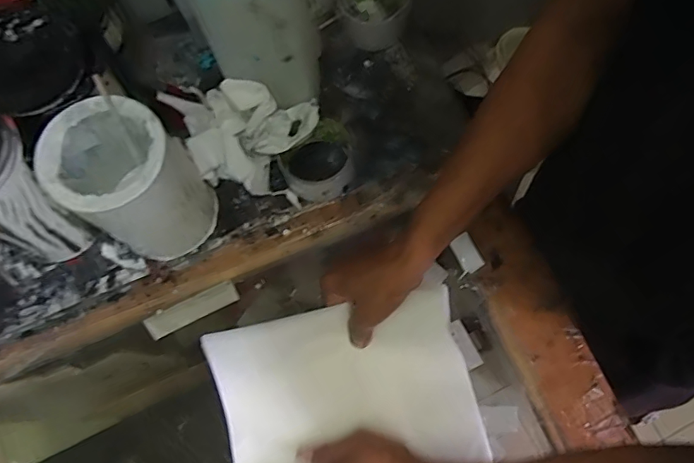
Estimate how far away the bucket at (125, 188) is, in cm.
50.9
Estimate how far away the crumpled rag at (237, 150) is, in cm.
56.4
